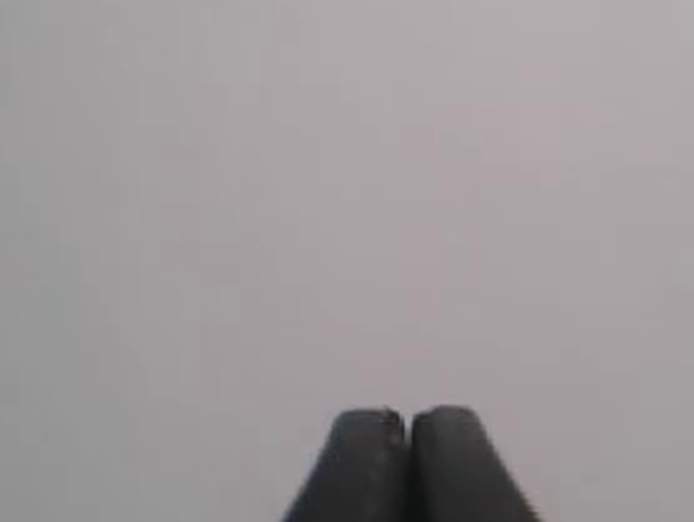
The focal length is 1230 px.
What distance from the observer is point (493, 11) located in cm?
41.6

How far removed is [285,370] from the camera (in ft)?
1.406

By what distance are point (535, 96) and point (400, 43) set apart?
0.164ft

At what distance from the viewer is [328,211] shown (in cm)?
42.5

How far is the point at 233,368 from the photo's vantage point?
1.413ft

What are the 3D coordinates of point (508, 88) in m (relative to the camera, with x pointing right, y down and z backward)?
(0.055, -0.059, -0.416)

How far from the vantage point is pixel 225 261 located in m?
0.430

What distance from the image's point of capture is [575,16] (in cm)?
41.2

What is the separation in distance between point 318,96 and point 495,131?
6.3 centimetres

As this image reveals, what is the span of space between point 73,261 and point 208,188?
54 mm

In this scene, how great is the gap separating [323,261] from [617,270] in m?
0.100

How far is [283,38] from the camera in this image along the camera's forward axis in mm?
425

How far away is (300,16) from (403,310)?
0.355 ft

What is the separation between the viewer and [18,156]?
43.8cm

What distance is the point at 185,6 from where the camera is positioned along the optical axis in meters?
0.429

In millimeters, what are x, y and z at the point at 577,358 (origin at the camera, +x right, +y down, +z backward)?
(78, 33, -417)

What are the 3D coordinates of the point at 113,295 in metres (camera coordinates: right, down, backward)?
(-0.081, 0.012, -0.435)

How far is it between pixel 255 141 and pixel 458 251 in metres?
0.080
